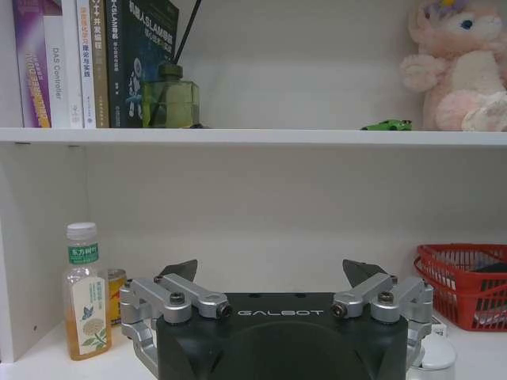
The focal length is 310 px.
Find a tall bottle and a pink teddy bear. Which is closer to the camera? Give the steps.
Tall bottle: at (85, 279), depth ≈ 46.3 cm
Pink teddy bear: at (460, 74), depth ≈ 55.1 cm
Depths: 46.3 < 55.1
Closer to the camera: tall bottle
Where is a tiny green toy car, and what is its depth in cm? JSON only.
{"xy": [390, 124], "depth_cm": 50.1}
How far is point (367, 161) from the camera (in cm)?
67.8
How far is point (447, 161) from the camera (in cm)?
68.3
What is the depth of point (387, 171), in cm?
68.2
